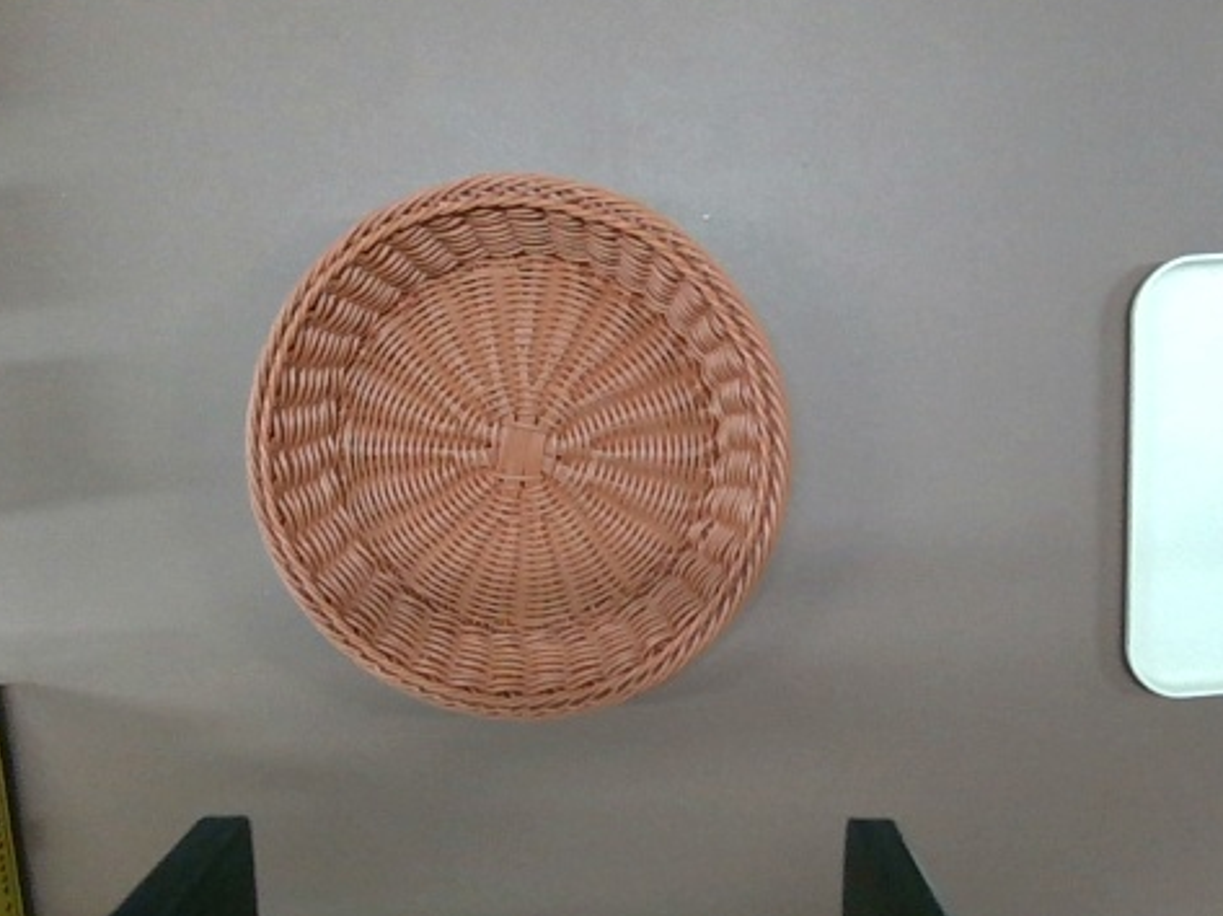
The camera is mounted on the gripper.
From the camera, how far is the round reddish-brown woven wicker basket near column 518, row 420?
0.577 metres
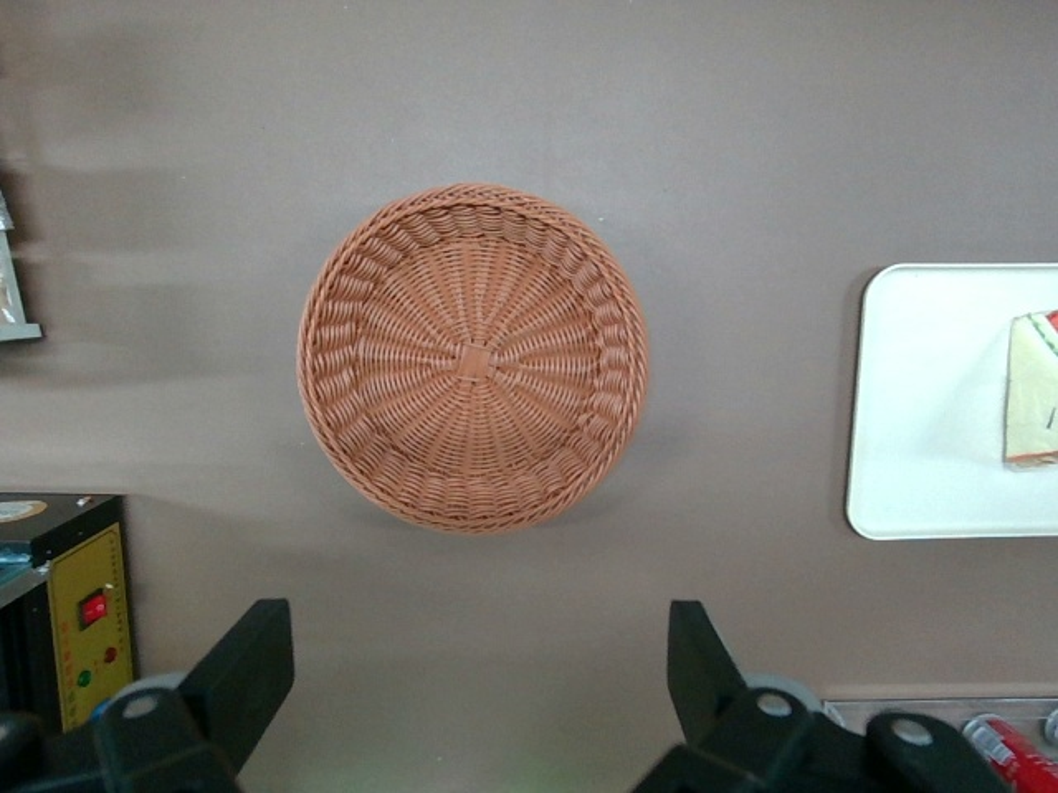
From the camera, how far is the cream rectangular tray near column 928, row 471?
0.622 metres
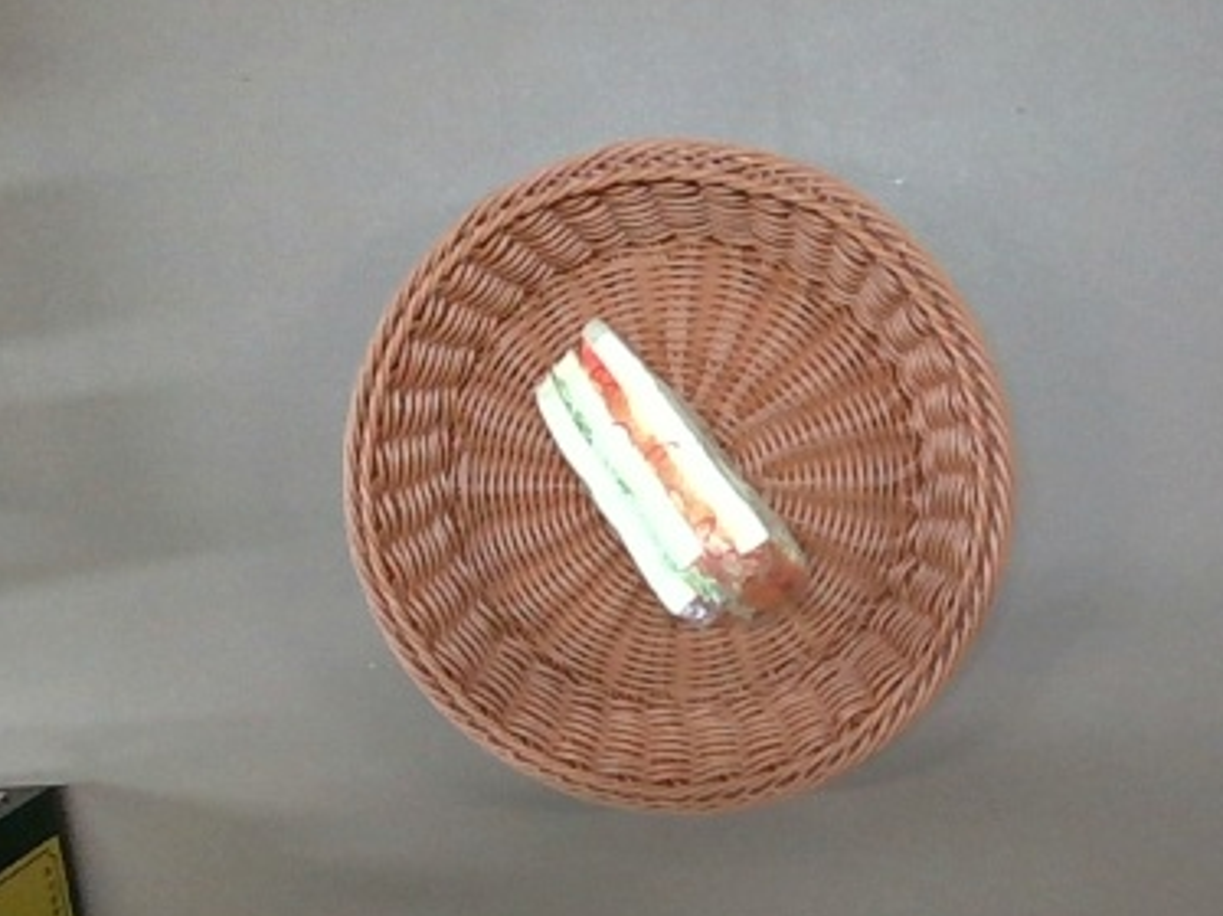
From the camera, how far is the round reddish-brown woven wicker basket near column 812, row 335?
0.578 metres
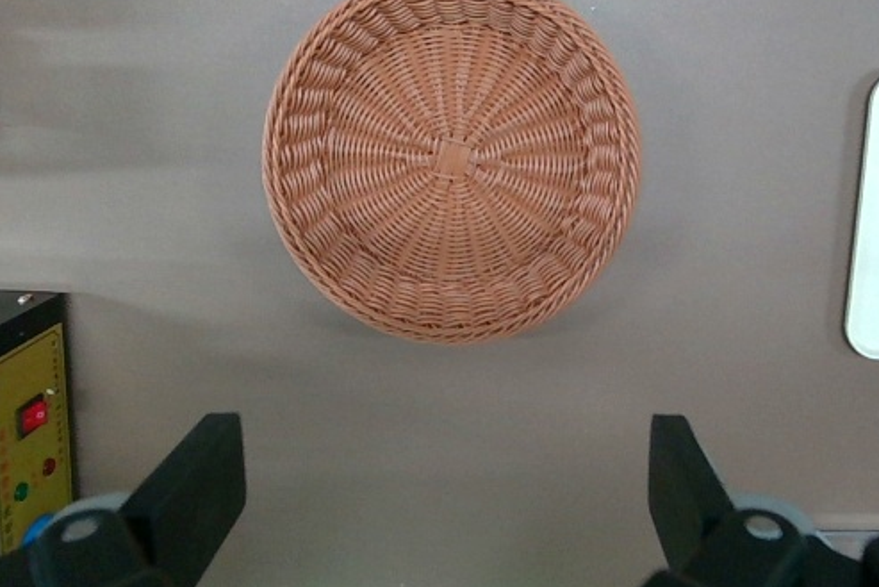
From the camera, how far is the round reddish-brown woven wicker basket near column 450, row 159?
0.577 metres
